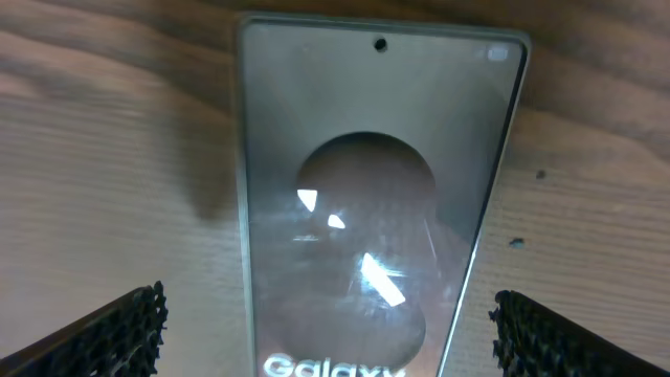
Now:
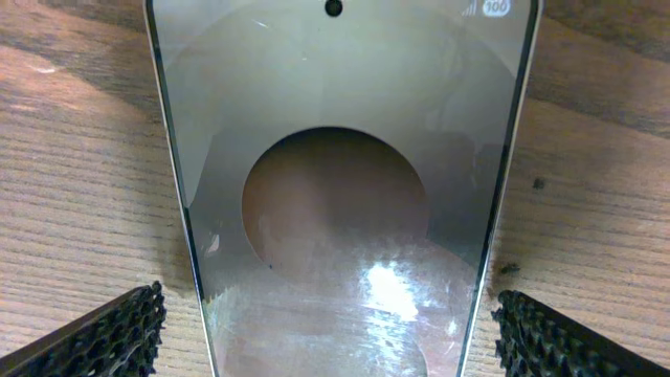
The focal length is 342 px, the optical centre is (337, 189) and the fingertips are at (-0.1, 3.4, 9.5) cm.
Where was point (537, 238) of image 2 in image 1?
[537, 218]
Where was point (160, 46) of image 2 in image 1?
[245, 68]
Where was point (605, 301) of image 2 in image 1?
[588, 267]
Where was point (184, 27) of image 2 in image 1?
[267, 55]
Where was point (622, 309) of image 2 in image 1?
[602, 274]
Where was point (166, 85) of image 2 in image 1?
[246, 96]
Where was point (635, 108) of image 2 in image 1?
[613, 119]
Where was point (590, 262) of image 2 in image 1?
[578, 236]
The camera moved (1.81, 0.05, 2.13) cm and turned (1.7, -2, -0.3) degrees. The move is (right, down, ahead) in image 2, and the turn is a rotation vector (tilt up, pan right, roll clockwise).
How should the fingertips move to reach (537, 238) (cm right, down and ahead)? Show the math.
In image 1: (537, 218)
Lens distortion: small
Corrected for the turn = (537, 218) rotated by (-1.7, 2, 0.3) degrees = (554, 230)
Disparity in x = 554 - 537 = 17 px
Pixels from centre = 554 - 337 = 217 px
Depth = (focal length × move right - pixels from centre × move ahead) / disparity = (342 × 1.81 - 217 × 2.13) / 17 = (619.02 - 462.21) / 17 = 156.81 / 17 = 9.2 cm
Right of the camera = (x - centre x) × depth / focal length = (537 - 337) × 9.2 / 342 = 5.4 cm
Down from the camera = (y - centre y) × depth / focal length = (238 - 189) × 9.2 / 342 = 1.3 cm
Offset = (right, down, depth) - fingertips = (5.4, 1.3, 9.2) - (-0.1, 3.4, 9.5) = (5.5, -2.1, -0.3) cm
Would the fingertips close on that exact spot? no
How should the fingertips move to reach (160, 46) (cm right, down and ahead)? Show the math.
In image 1: (245, 68)
Lens distortion: small
Corrected for the turn = (245, 68) rotated by (-1.7, 2, 0.3) degrees = (259, 80)
Disparity in x = 259 - 160 = 99 px
Pixels from centre = 259 - 337 = -78 px
Depth = (focal length × move right - pixels from centre × move ahead) / disparity = (342 × 1.81 - (-78) × 2.13) / 99 = (619.02 - (-166.14)) / 99 = 785.16 / 99 = 7.9 cm
Right of the camera = (x - centre x) × depth / focal length = (160 - 337) × 7.9 / 342 = -4.1 cm
Down from the camera = (y - centre y) × depth / focal length = (46 - 189) × 7.9 / 342 = -3.3 cm
Offset = (right, down, depth) - fingertips = (-4.1, -3.3, 7.9) - (-0.1, 3.4, 9.5) = (-4.0, -6.7, -1.6) cm
Would the fingertips close on that exact spot? no
